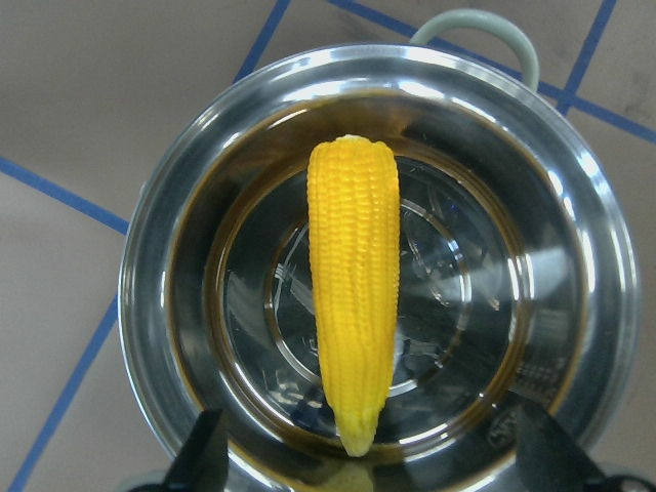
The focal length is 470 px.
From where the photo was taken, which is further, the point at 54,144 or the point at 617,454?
the point at 54,144

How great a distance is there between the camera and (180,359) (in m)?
0.234

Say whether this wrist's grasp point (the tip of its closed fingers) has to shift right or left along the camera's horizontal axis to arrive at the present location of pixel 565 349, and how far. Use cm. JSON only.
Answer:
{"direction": "right", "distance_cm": 10.5}

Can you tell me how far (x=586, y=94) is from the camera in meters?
0.365

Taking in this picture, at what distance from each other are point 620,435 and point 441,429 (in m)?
0.148

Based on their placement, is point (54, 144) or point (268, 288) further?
point (54, 144)

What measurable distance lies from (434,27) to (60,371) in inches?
13.38

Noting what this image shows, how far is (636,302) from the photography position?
0.708 ft

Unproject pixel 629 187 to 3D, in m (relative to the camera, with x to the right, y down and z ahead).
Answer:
(0.223, -0.044, 0.354)

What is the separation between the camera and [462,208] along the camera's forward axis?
0.291 metres

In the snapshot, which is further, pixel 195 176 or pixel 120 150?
pixel 120 150

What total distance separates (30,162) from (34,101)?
0.050 m

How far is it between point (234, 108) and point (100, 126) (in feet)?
0.634

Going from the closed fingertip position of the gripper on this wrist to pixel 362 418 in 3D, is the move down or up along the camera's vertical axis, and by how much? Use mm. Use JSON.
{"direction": "down", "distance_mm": 38}

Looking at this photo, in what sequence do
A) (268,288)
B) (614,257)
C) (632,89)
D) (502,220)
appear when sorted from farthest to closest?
(632,89), (268,288), (502,220), (614,257)

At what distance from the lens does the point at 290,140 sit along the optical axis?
10.47 inches

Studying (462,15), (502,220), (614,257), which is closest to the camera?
(614,257)

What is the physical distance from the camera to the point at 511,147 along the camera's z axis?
0.240m

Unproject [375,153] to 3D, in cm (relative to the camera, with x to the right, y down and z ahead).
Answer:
(2.4, -5.2, 26.7)

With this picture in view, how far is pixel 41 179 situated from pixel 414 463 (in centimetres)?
33.8

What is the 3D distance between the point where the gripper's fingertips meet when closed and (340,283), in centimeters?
10.6

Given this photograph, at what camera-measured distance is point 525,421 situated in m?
0.138

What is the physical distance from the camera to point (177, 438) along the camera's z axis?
21.4cm

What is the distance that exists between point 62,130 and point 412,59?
0.946ft

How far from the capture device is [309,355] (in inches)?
12.21

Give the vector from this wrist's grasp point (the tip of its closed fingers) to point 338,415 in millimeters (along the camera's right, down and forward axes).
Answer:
(-8, 38, 107)

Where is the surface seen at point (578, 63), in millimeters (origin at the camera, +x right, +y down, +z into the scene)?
(192, -142, 369)
